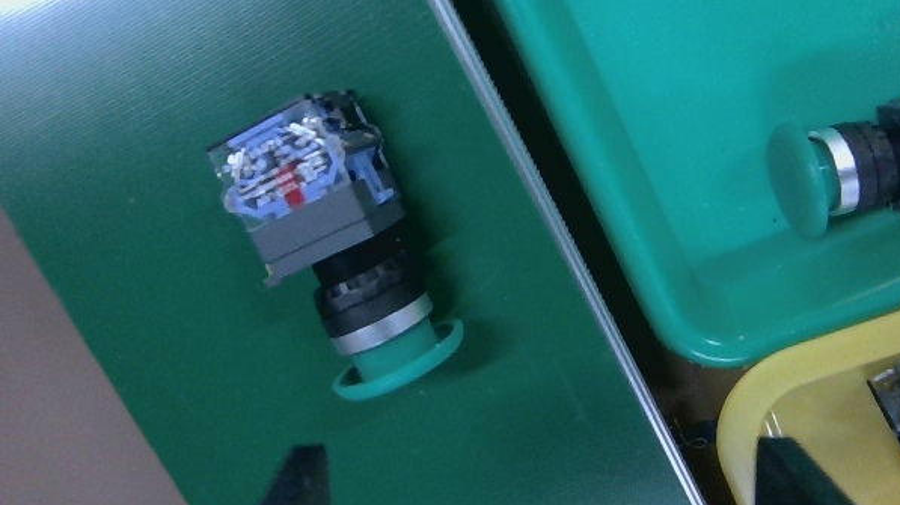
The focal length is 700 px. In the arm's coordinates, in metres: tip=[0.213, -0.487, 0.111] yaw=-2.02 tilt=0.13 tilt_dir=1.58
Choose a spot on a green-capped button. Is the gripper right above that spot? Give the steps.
Green-capped button: at (332, 267)
Going straight down, the gripper lands at: (544, 376)
Offset right in the image ≈ -0.053 m
Offset up in the image ≈ 0.039 m
Image right, in the arm's axes = (cos(yaw), sin(yaw)) = (cos(-2.02), sin(-2.02)) = (-0.434, -0.901)
Image up, in the arm's axes = (-sin(yaw), cos(yaw)) = (0.901, -0.434)
Move = offset right * image right + offset up * image up = -0.053 * (-0.434, -0.901) + 0.039 * (0.901, -0.434) = (0.058, 0.031) m
New position = tip + move = (0.213, -0.487) + (0.058, 0.031) = (0.271, -0.456) m
Length of the move = sqrt(0.058^2 + 0.031^2) = 0.066 m
Lined up (within 0.02 m)? 0.066 >= 0.02, so no
